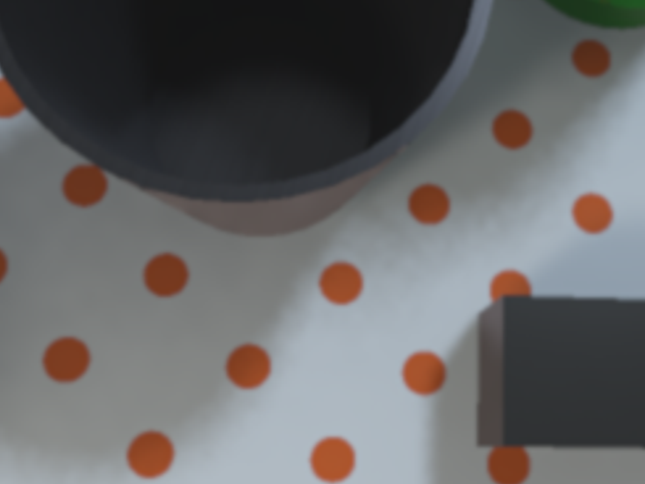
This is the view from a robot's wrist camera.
Prompt: between pixel column 101, row 46 and pixel column 188, row 67 which is further from camera
Response: pixel column 188, row 67

Prompt: So how far away from us is pixel column 641, row 459 in this picture? In cm, please. A rough figure will do.
Response: 26

Prompt: What depth does the camera see pixel column 151, row 230 at? In cm, please. A rough figure will do.
Response: 27

Prompt: distance from camera to pixel column 538, row 474? In cm, please. A rough figure will do.
Response: 26

